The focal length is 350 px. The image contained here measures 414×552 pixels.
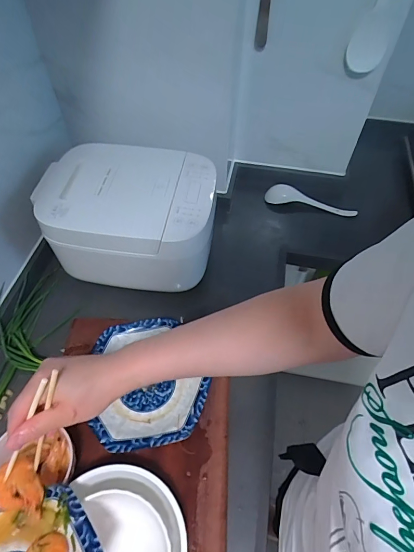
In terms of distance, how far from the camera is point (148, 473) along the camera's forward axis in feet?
1.538

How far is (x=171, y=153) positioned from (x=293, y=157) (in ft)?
1.319

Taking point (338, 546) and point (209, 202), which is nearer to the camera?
point (338, 546)

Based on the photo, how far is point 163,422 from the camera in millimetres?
542

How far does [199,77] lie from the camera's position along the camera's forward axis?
0.947 m

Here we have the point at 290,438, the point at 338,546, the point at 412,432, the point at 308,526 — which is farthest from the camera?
the point at 290,438

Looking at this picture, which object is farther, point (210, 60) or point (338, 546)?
point (210, 60)

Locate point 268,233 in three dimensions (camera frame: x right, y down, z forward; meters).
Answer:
(0.155, -0.106, 0.879)

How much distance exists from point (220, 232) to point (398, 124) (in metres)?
0.652

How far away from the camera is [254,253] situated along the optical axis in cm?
89.7

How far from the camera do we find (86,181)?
25.39 inches

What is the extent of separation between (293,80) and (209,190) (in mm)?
350

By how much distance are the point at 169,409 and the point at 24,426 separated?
249 millimetres

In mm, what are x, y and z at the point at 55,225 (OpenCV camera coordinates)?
(-250, -83, 580)

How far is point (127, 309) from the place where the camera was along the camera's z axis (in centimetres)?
81.8

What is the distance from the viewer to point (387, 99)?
0.878 m

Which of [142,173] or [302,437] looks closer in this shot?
[142,173]

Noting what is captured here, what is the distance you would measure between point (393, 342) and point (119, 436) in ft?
1.435

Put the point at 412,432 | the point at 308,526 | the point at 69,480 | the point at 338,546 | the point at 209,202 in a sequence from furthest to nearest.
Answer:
the point at 209,202, the point at 69,480, the point at 308,526, the point at 338,546, the point at 412,432

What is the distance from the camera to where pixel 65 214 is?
590mm

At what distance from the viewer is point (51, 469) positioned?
0.485 meters

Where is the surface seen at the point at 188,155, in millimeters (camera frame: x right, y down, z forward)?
(-35, -231, 673)

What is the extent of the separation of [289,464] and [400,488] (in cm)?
124.3
